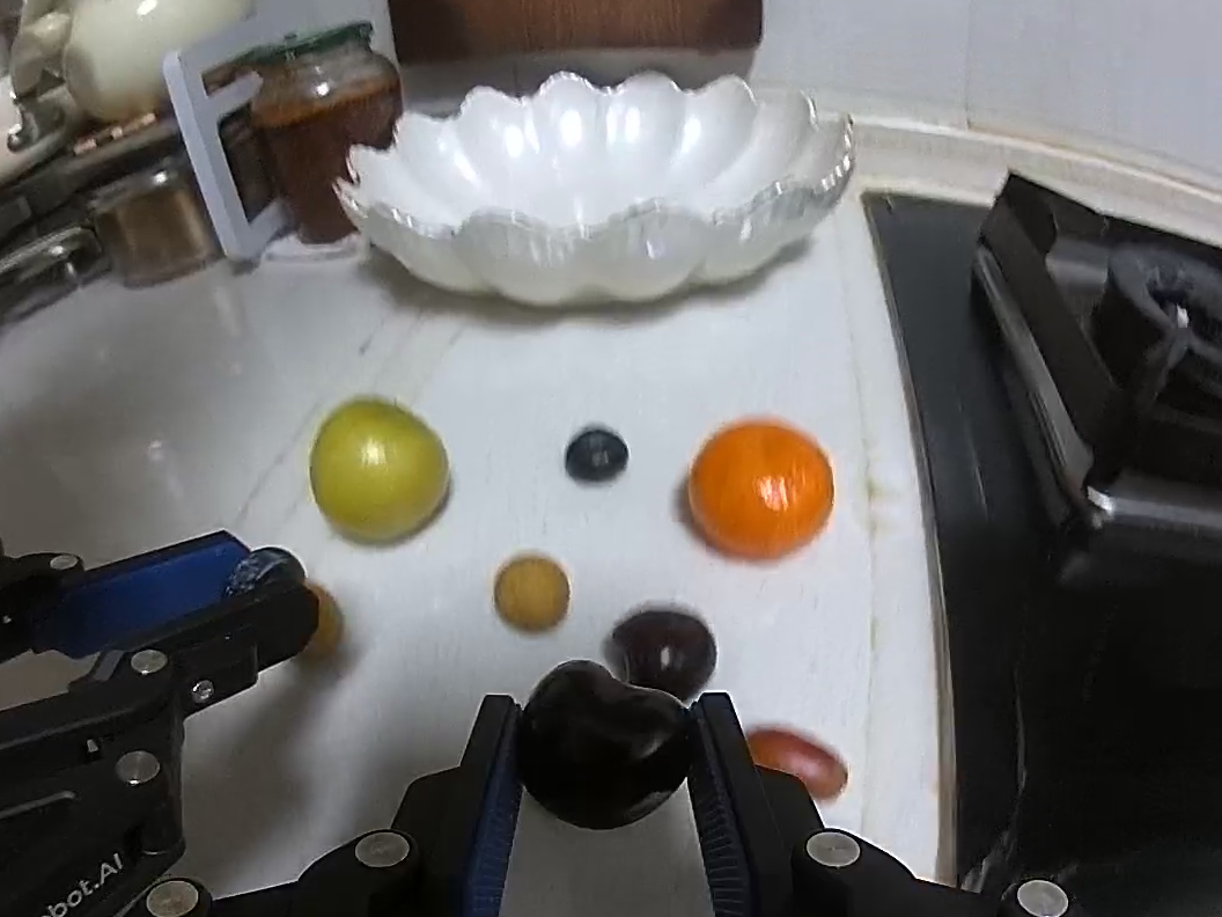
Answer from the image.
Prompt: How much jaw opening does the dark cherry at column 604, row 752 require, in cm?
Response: ~2.8 cm

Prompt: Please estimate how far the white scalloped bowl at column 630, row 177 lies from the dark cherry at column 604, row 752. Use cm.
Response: ~42.5 cm

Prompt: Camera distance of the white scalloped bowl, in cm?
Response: ~43.8 cm

